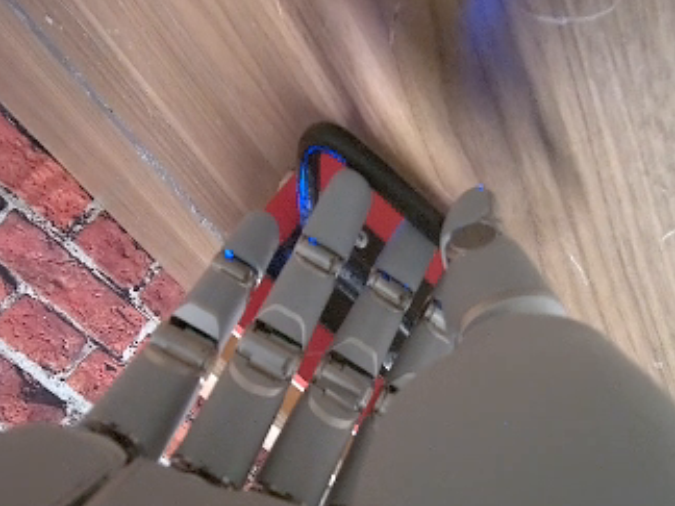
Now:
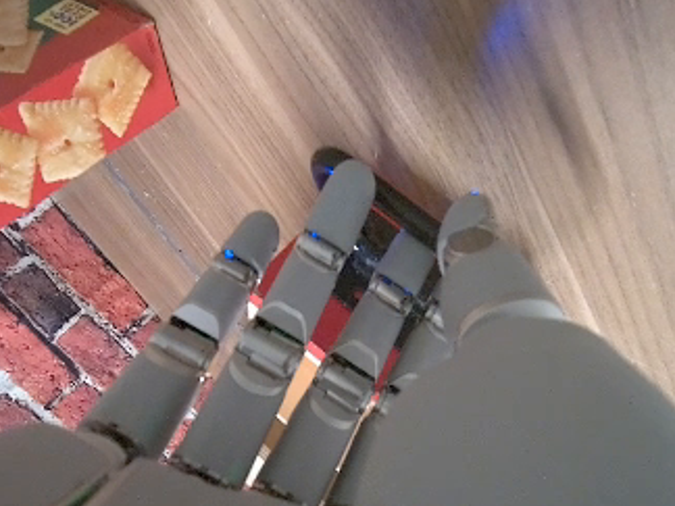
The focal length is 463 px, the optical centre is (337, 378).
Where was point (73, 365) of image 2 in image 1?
[9, 273]
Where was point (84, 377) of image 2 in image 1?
[24, 288]
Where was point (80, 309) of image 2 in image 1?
[7, 203]
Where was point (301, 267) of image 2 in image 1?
moved
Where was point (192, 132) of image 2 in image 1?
out of view
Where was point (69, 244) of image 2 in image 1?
out of view
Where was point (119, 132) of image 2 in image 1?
out of view
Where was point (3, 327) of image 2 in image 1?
out of view
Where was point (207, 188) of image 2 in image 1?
out of view
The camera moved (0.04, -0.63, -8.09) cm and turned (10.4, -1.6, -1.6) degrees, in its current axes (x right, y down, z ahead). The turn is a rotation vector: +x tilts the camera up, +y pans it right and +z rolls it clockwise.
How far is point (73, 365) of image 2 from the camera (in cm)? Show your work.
Match in image 1: (9, 273)
Lens distortion: small, but non-square pixels can throw off triangulation
Depth by eye ~ 64.4 cm
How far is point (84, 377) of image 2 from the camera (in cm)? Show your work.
Match in image 1: (24, 288)
Lens distortion: small, but non-square pixels can throw off triangulation
Depth by eye ~ 65.1 cm
